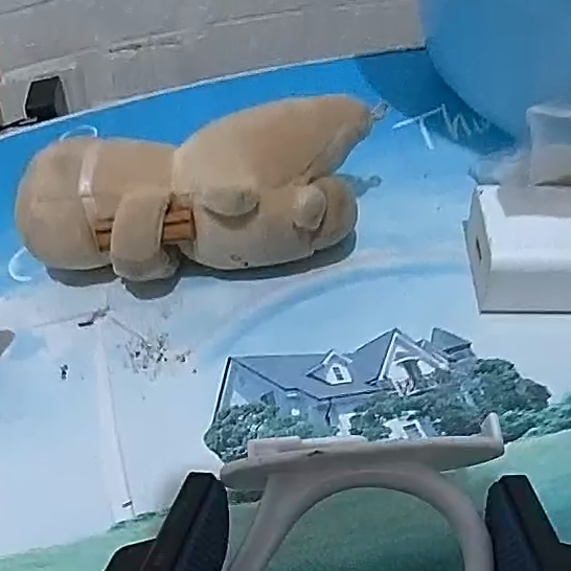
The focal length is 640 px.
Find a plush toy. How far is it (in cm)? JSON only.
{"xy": [252, 191], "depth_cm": 17.7}
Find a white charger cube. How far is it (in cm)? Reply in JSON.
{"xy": [548, 249], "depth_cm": 18.1}
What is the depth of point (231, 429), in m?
0.171
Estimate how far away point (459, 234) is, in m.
0.222
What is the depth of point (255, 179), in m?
0.179
